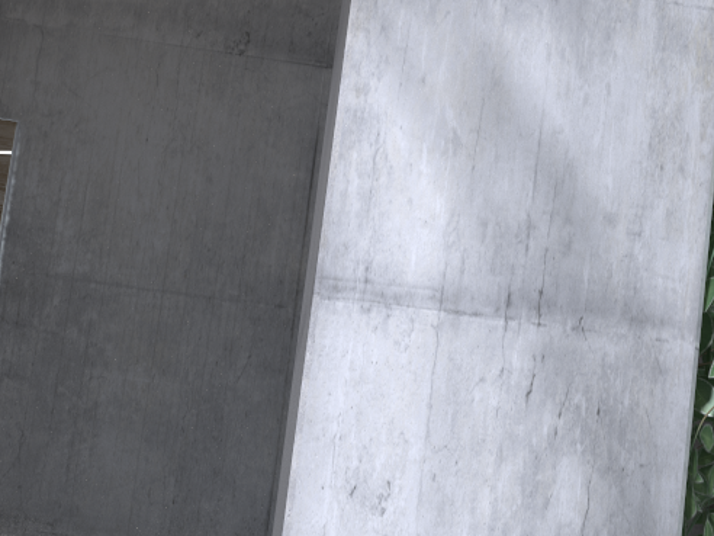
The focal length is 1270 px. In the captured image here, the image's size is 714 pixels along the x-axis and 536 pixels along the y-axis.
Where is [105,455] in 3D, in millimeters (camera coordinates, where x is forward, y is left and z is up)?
(4586, 922, -683)

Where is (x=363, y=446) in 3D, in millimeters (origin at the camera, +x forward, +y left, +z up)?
(1283, -7, -181)

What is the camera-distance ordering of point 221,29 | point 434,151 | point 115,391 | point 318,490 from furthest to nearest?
point 221,29 > point 115,391 > point 434,151 > point 318,490

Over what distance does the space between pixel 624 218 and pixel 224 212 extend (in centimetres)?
356

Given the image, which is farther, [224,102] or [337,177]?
[224,102]

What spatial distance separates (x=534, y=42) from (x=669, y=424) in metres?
0.43

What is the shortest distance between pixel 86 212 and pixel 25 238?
25 cm

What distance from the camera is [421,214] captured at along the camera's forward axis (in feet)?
4.41

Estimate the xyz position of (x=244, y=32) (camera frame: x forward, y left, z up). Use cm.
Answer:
(500, 43, 89)

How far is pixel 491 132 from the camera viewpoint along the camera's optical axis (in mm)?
1372

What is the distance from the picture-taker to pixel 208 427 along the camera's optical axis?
465 centimetres

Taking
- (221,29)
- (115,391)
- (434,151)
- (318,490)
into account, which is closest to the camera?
(318,490)

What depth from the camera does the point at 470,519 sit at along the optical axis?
4.19 ft

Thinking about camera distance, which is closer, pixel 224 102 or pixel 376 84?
pixel 376 84

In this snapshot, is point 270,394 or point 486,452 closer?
point 486,452

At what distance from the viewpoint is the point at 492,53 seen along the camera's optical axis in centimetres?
139

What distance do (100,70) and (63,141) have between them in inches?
12.3

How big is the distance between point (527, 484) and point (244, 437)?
3436 millimetres

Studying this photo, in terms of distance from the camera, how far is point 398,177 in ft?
4.43

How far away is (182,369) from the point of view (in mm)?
4687

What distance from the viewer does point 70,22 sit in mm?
4947

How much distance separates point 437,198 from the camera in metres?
1.35

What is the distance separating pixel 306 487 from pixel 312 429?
59 millimetres
